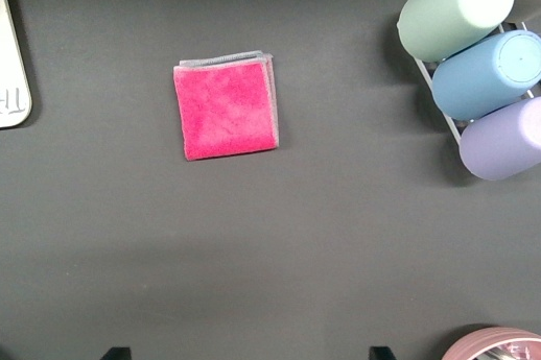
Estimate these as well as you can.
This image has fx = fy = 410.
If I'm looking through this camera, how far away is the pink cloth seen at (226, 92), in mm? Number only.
504
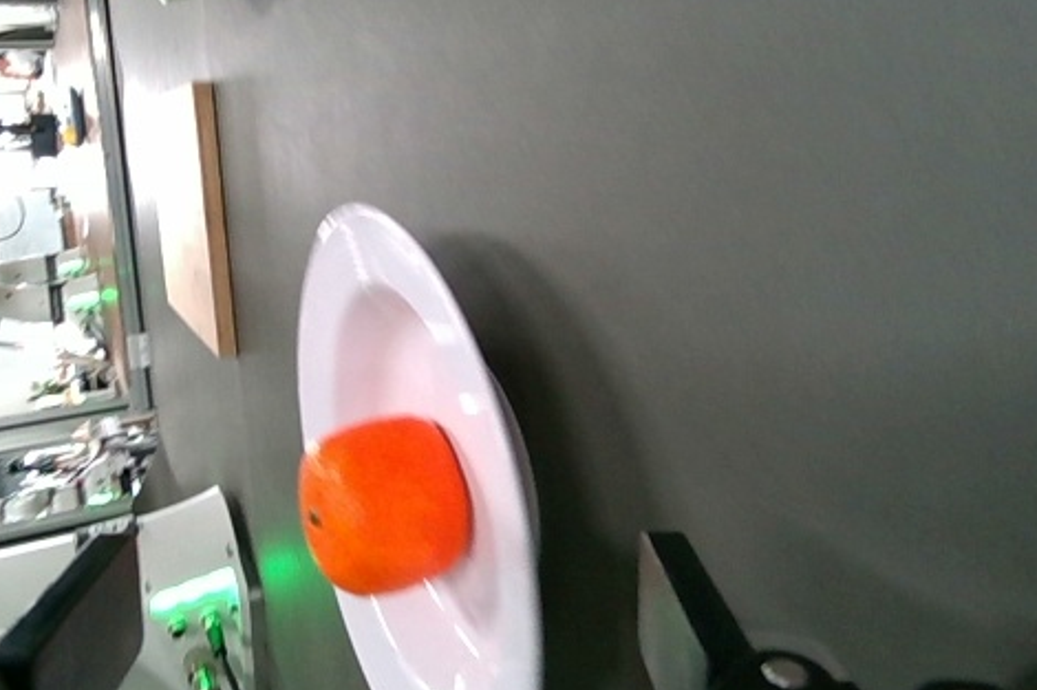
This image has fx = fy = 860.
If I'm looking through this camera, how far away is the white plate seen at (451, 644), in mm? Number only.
322
